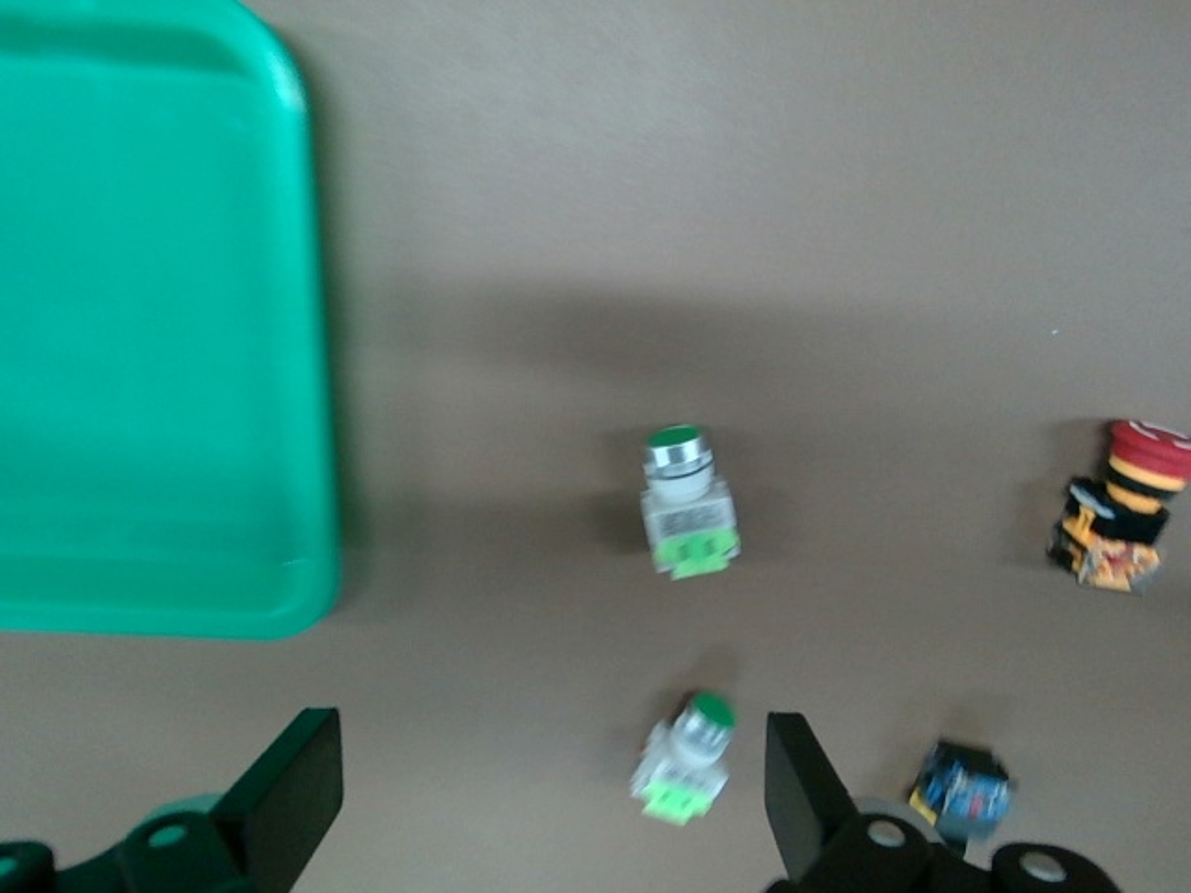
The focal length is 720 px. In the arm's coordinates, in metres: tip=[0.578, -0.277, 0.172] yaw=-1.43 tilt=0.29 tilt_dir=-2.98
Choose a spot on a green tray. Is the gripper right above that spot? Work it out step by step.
Green tray: pixel (149, 315)
Going straight down, the gripper lands at: (575, 444)
Gap right in the image ≈ -0.185 m
Gap up in the image ≈ 0.064 m
Image right, in the arm's axes = (cos(yaw), sin(yaw)) = (cos(-1.43), sin(-1.43)) = (0.140, -0.990)
Image up, in the arm's axes = (-sin(yaw), cos(yaw)) = (0.990, 0.140)
Move = gap right * image right + gap up * image up = -0.185 * (0.140, -0.990) + 0.064 * (0.990, 0.140) = (0.037, 0.192) m
Goal = tip + move = (0.578, -0.277) + (0.037, 0.192) = (0.615, -0.085) m
Length of the move = sqrt(0.037^2 + 0.192^2) = 0.196 m
Lined up (within 0.02 m)? 0.196 >= 0.02, so no
